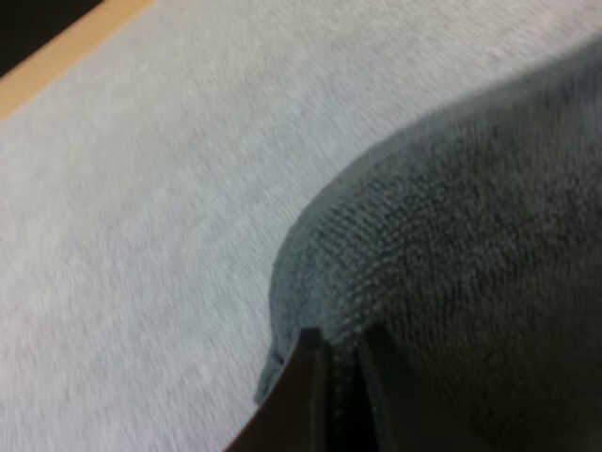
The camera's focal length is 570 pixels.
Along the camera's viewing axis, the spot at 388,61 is 32 cm out.
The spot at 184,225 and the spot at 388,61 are 14 cm apart.
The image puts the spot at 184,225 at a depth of 30 cm.
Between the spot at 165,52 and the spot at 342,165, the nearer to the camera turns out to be the spot at 342,165.
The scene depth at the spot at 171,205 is 31 cm.
